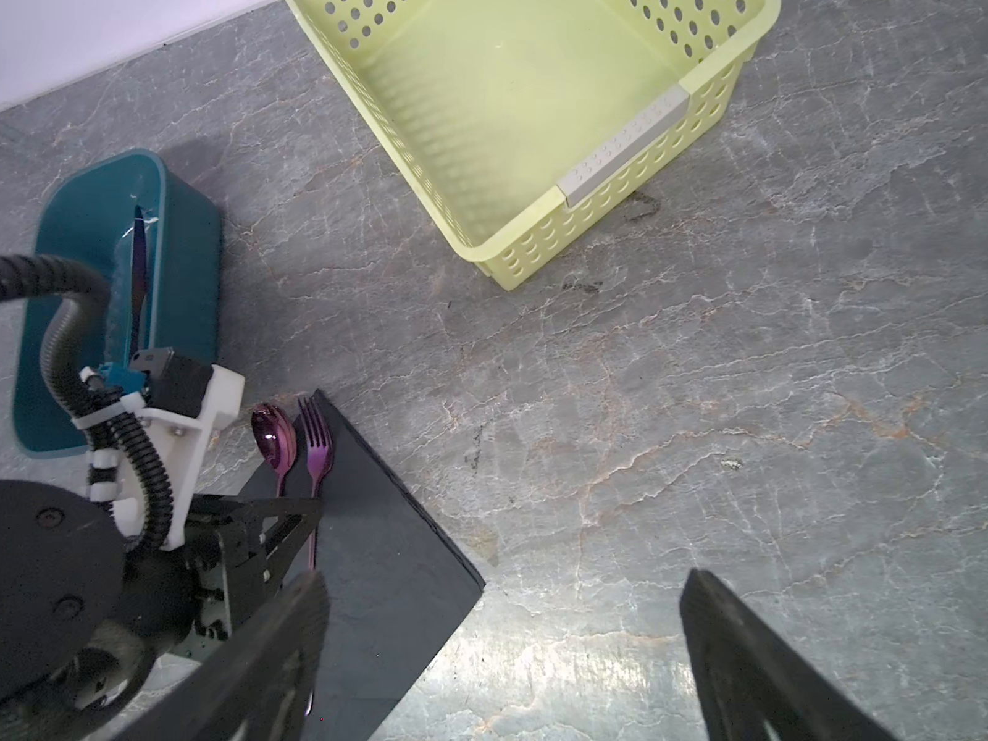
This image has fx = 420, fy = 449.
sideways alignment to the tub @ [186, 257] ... Left by 27.1 centimeters
